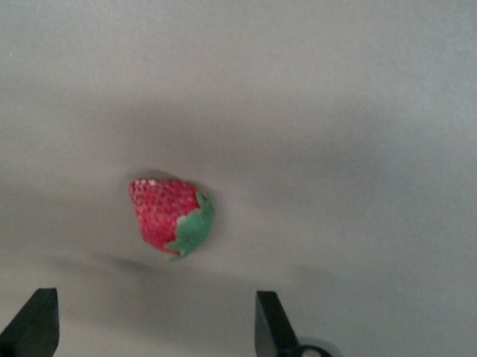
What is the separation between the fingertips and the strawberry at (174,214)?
approx. 36 millimetres
